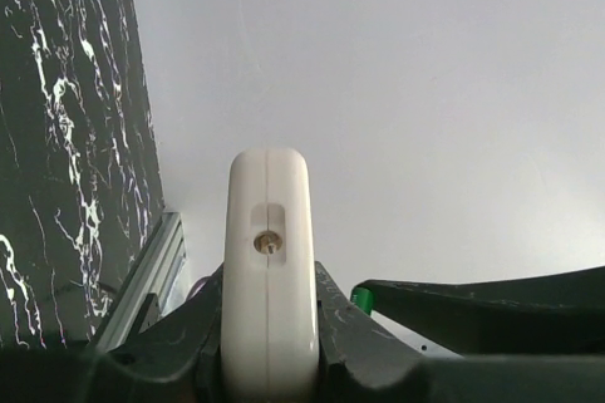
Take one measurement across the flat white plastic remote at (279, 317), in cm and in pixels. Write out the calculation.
True size: about 1.6 cm
Opposite edges: (221, 317), (316, 317)
Size in pixels = 316 - 221 = 95 px
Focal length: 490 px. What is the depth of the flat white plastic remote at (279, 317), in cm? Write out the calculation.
Distance from the camera = focal length * true size / size in pixels = 490 * 1.6 / 95 = 8.3 cm
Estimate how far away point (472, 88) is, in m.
0.705
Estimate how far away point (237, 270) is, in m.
0.087
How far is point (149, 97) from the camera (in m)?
0.663
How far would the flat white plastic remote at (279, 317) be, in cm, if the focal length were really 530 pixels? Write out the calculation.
Distance from the camera = focal length * true size / size in pixels = 530 * 1.6 / 95 = 8.9 cm
